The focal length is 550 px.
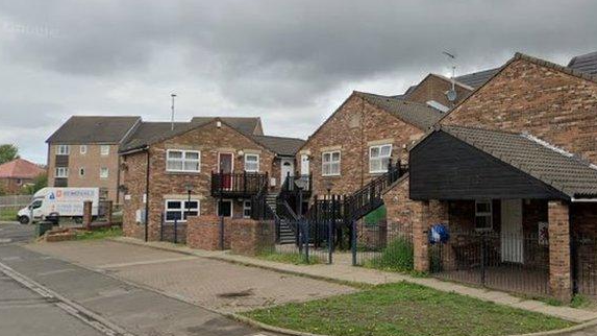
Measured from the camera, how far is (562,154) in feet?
45.8

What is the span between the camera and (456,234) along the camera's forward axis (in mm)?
14850

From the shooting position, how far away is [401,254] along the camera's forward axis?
1546 centimetres

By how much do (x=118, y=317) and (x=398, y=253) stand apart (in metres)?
7.75

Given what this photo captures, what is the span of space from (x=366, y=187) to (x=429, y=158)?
8960 millimetres

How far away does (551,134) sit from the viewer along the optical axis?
14956 mm

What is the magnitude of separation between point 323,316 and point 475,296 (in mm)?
3562

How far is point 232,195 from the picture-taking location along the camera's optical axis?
30230mm

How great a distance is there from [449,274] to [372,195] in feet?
27.9

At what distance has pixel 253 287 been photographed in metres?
13.8

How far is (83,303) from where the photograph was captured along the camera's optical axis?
1267cm

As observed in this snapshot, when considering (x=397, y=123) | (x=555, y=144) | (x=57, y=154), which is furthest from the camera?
(x=57, y=154)

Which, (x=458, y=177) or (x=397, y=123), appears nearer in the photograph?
(x=458, y=177)

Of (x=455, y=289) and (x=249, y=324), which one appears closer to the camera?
(x=249, y=324)

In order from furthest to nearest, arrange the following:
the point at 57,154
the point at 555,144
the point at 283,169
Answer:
the point at 57,154 > the point at 283,169 > the point at 555,144

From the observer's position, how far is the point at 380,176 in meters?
23.5

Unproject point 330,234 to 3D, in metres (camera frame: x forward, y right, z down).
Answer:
(17.92, 1.08, 2.15)

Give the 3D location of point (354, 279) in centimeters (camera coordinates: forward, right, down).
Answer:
(1418, 147, 286)

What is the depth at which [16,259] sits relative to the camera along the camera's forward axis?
22146 mm

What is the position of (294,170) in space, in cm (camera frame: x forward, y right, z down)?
(3226, -19, 14)

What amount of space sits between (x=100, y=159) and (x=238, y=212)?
40.9 metres

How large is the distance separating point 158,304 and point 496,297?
7186mm

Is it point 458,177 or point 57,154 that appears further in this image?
point 57,154
